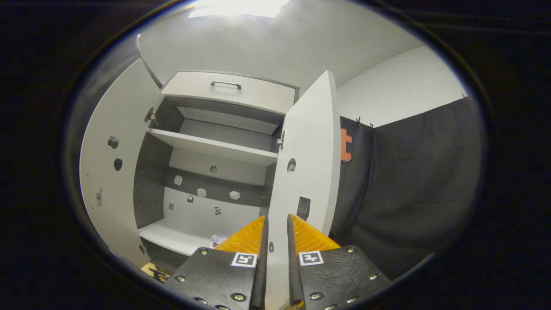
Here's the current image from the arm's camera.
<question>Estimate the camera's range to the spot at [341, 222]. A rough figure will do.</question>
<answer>Roughly 73 cm.</answer>
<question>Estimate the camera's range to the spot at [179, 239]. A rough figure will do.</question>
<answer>Roughly 36 cm.</answer>
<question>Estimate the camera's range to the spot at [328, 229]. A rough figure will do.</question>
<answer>Roughly 14 cm.</answer>
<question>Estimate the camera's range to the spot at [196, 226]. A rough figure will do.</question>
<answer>Roughly 49 cm.</answer>
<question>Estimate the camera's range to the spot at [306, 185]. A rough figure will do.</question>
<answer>Roughly 20 cm.</answer>
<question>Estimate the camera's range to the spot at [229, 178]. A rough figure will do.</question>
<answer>Roughly 59 cm.</answer>
